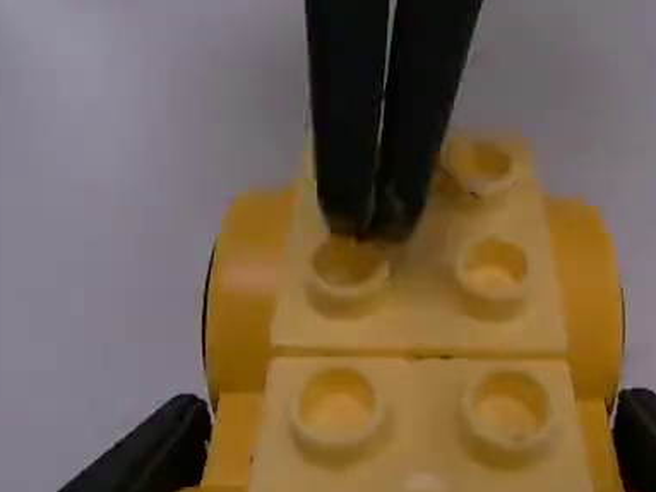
What's the spacing between the jaw tips and the block seen at (406, 474)? Reply in plain English. 32 millimetres.
